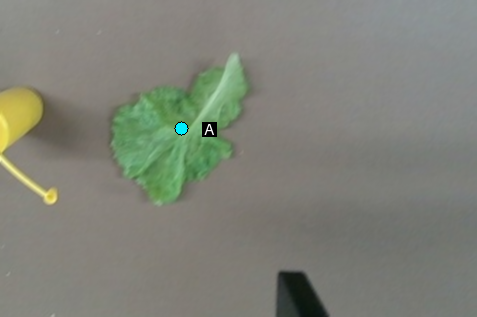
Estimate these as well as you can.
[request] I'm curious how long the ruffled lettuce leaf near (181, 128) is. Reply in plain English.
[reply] Estimated 144 millimeters.
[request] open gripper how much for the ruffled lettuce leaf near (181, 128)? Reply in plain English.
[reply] 100 millimeters wide.
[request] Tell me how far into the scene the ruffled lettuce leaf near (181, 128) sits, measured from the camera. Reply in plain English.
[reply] It's roughly 556 millimeters from the lens.
